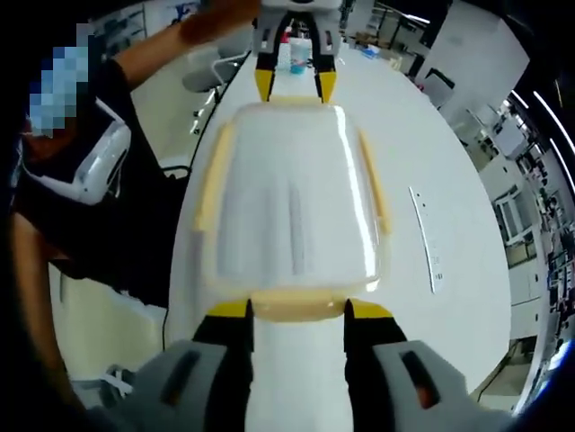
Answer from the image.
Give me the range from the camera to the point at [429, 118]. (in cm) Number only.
72.0
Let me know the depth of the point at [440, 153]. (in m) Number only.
0.586
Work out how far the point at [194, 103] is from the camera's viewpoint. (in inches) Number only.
63.6
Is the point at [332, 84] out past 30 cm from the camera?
Nope
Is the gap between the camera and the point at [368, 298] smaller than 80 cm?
Yep
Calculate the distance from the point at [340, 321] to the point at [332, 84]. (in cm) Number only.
36.9
